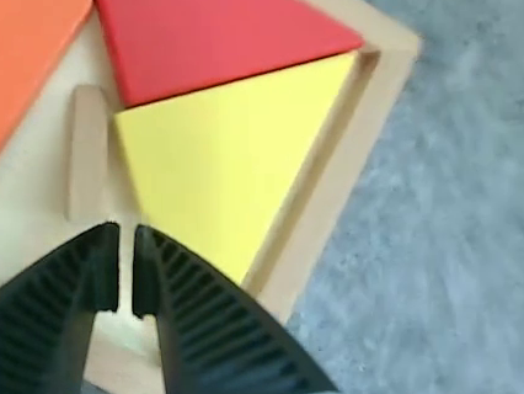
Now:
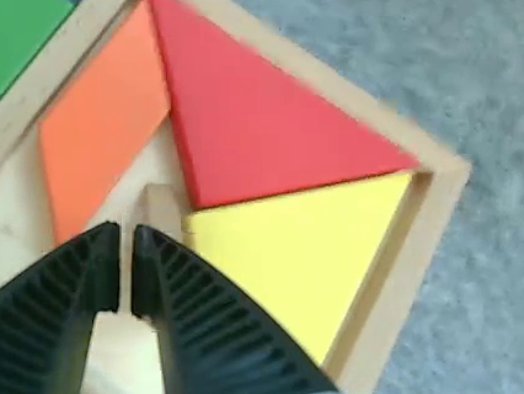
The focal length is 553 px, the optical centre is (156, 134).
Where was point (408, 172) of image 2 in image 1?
[353, 53]
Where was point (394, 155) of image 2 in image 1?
[338, 35]
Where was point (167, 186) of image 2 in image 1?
[95, 87]
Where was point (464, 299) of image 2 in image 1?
[412, 182]
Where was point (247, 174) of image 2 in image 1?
[180, 68]
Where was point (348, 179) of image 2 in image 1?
[289, 66]
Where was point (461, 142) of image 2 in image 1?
[418, 16]
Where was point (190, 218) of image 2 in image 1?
[119, 117]
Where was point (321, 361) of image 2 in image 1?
[259, 248]
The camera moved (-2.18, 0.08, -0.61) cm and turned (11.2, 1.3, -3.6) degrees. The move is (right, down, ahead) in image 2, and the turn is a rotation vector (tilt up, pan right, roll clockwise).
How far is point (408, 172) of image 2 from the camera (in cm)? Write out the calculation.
Same point in image 1: (353, 53)
Lens distortion: small
Without the rotation = (353, 53) rotated by (-11.2, -1.3, 3.6) degrees = (339, 174)
Disparity in x = 339 - 408 = -69 px
Pixels from centre = 339 - 156 = 183 px
Depth = (focal length * move right - pixels from centre * move ahead) / disparity = (553 * (-2.18) - 183 * (-0.61)) / (-69) = (-1205.54 - (-111.63)) / (-69) = -1093.91 / (-69) = 15.9 cm
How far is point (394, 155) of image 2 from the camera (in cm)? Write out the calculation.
Same point in image 1: (338, 35)
Lens distortion: small
Without the rotation = (338, 35) rotated by (-11.2, -1.3, 3.6) degrees = (324, 155)
Disparity in x = 324 - 394 = -70 px
Pixels from centre = 324 - 156 = 168 px
Depth = (focal length * move right - pixels from centre * move ahead) / disparity = (553 * (-2.18) - 168 * (-0.61)) / (-70) = (-1205.54 - (-102.48)) / (-70) = -1103.06 / (-70) = 15.8 cm
